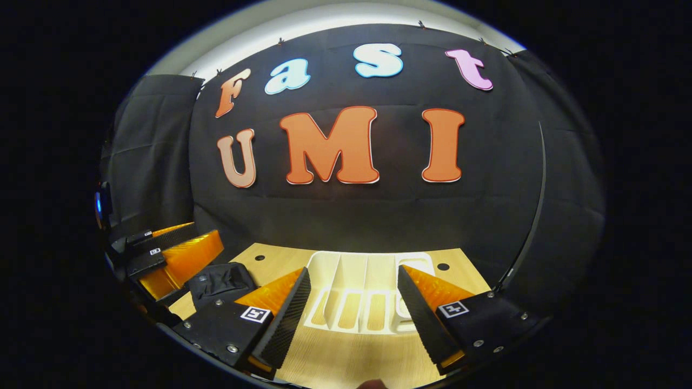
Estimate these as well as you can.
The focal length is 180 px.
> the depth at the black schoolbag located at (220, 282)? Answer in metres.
0.413 m
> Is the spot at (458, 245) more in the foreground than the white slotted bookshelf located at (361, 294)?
no
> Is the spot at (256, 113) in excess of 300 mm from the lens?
yes
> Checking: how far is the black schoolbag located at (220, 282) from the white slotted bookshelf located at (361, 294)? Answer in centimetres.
47.7 cm
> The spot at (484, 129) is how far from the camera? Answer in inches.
15.8 in
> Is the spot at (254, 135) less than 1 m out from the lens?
yes
